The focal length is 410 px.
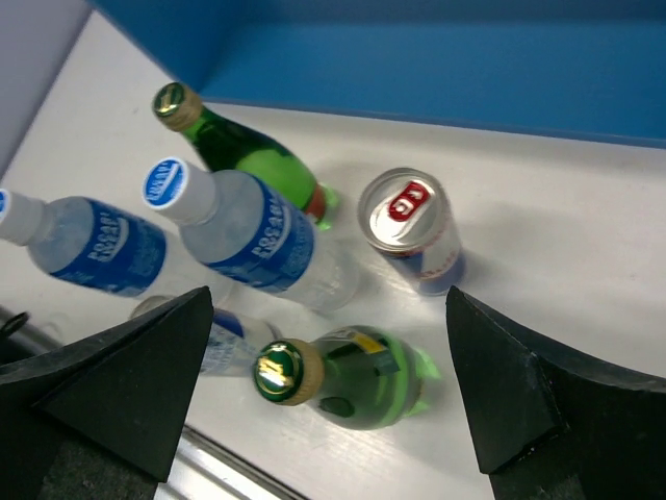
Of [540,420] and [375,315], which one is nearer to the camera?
[540,420]

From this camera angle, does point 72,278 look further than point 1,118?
No

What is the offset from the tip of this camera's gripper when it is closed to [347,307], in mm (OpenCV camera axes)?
(10, 35, 217)

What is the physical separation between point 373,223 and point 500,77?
0.758 feet

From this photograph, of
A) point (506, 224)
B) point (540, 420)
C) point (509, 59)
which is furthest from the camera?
point (509, 59)

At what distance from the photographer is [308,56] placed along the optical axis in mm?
458

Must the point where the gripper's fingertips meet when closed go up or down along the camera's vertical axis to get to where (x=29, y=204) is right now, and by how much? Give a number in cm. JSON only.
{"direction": "up", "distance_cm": 4.5}

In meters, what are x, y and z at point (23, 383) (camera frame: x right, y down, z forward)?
(-0.050, 0.021, 0.063)

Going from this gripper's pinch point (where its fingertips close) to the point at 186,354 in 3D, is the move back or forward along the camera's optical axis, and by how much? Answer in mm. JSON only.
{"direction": "back", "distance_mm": 23}

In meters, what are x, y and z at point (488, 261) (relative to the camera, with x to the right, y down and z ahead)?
(0.120, 0.011, 0.334)

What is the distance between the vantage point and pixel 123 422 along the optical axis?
9.1cm

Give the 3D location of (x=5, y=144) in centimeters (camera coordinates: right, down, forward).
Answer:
(-52.5, -16.2, 63.2)

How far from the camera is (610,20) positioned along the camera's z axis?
34.6cm

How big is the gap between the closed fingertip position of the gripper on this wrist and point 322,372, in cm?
4.7

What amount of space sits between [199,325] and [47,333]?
0.48 m

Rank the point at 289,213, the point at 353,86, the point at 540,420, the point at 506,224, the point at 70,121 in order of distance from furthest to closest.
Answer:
1. the point at 70,121
2. the point at 353,86
3. the point at 506,224
4. the point at 289,213
5. the point at 540,420

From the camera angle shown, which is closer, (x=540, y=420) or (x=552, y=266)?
(x=540, y=420)

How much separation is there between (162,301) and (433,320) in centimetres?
20.6

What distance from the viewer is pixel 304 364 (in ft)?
0.56

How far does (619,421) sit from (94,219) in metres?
0.31

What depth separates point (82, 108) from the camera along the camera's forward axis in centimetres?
60.6

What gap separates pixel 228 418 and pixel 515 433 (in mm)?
341

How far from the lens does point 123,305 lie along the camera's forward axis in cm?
46.2

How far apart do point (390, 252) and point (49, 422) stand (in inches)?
7.11

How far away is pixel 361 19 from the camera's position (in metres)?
0.45

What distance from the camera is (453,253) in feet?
0.87

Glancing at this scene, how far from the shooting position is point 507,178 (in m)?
0.35
